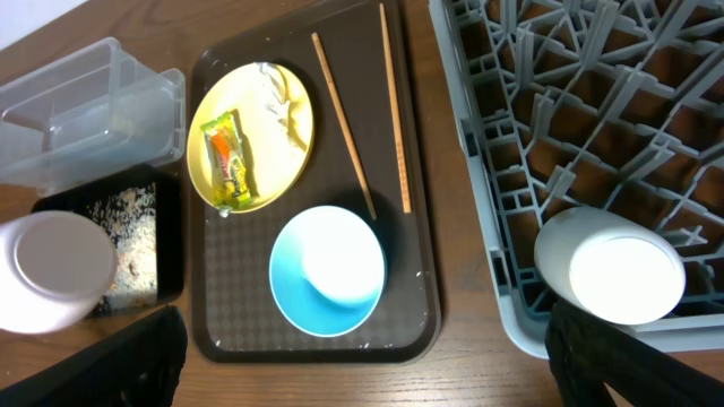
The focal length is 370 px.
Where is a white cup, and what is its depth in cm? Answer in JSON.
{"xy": [609, 266], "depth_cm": 20.6}
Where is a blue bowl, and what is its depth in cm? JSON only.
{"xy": [328, 258], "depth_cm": 38.2}
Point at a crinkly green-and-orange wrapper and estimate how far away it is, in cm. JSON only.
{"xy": [232, 193], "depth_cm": 43.3}
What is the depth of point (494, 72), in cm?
33.9
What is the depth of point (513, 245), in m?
0.312
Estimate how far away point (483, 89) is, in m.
0.346
